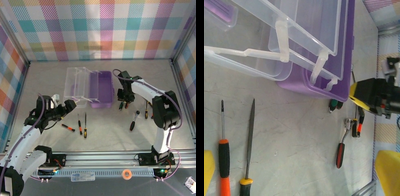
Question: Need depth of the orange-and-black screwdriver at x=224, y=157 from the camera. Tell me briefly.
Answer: 7.6 inches from the camera.

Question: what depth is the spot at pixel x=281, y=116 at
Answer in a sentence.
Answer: It's about 11.1 inches away.

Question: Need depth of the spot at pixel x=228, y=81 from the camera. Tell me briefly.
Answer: Somewhere near 8.1 inches.

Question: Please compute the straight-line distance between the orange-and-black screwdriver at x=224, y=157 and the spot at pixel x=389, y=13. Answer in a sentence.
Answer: That's roughly 33.4 inches.

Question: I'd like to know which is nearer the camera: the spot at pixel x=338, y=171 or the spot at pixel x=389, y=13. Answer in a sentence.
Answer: The closer one is the spot at pixel x=338, y=171.

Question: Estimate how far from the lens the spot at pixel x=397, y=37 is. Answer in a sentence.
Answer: That's 32.1 inches.

